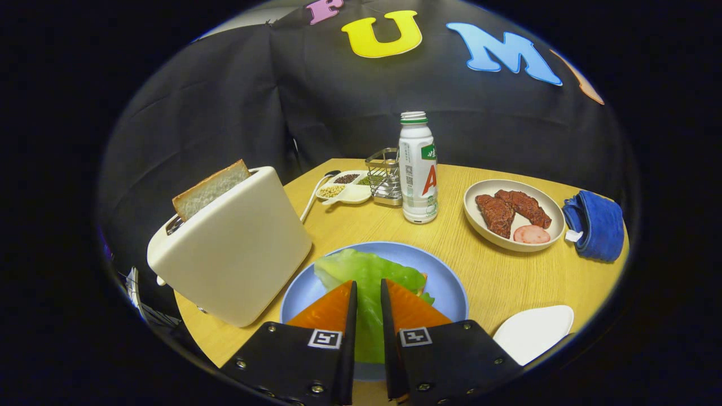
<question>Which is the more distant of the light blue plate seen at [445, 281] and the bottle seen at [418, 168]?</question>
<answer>bottle</answer>
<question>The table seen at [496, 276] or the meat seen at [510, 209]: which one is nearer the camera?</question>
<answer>table</answer>
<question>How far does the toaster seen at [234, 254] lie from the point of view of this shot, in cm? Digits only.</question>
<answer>15.3</answer>
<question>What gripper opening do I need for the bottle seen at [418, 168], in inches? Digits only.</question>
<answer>2.2</answer>
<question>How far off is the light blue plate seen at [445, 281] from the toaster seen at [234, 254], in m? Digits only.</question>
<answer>0.237</answer>
